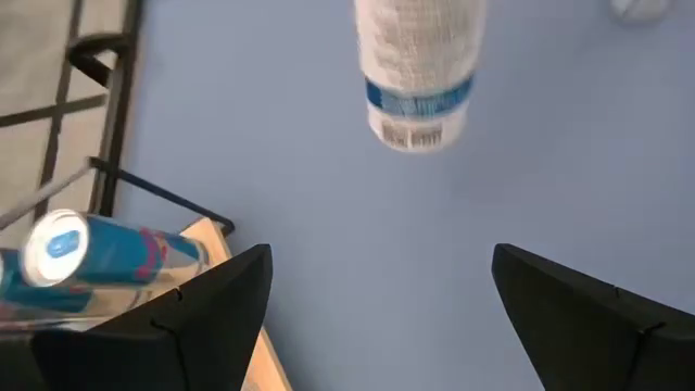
In the wrist cam, what up/down offset separates the end effector's pointing axis from the white canned beverage located at <420, 34>?
1: down: 7 cm
2: up: 7 cm
2
how far do I still have to push forward to be even with the can located at <85, 251>
1: 20 cm
2: 3 cm
3: 6 cm
4: 11 cm
4
How far in front of the tool tip does the white canned beverage located at <420, 34> sit along the gripper's axis, ignoring sideways offset?
1: 15 cm
2: 10 cm
3: 22 cm
4: 7 cm
4
How far left or right should I steer the arm to line up with the white canned beverage located at <420, 34>?
1: right: 2 cm
2: left: 2 cm
1
Looking at the gripper, is the can located at <85, 251> off to its left or its right?
1: right
2: left
2
